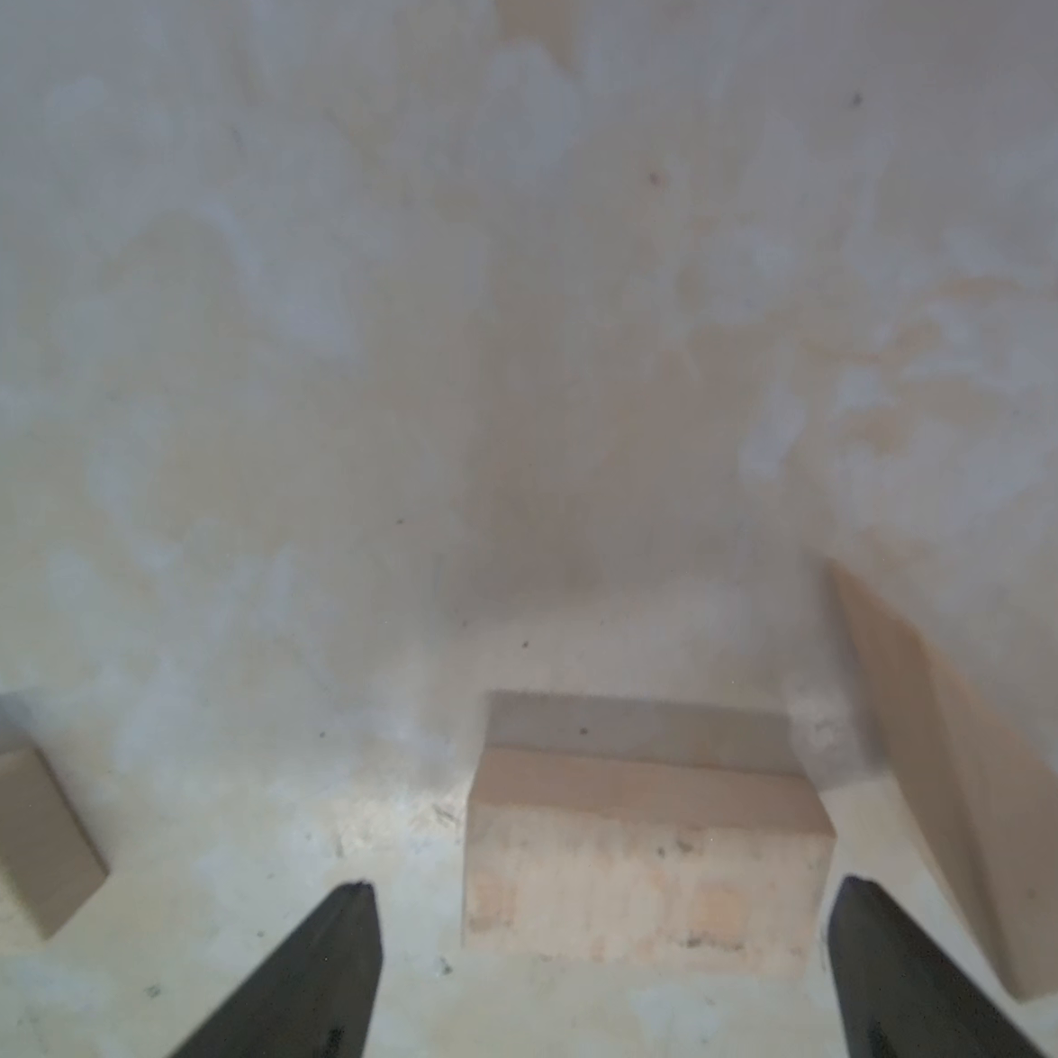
What is the true length of the tan rectangular block at (625, 861), not its size in pixels? Round it. ~6 centimetres
